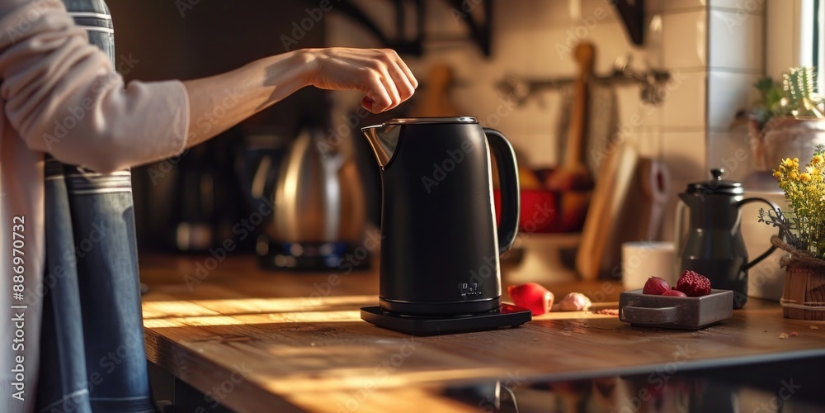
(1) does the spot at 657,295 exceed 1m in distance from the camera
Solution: yep
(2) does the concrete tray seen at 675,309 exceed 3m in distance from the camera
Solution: nope
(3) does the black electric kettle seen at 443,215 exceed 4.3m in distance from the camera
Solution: nope
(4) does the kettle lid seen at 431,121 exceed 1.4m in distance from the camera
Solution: yep
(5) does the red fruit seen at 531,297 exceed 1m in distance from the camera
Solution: yep
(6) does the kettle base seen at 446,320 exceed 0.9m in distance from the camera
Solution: yep
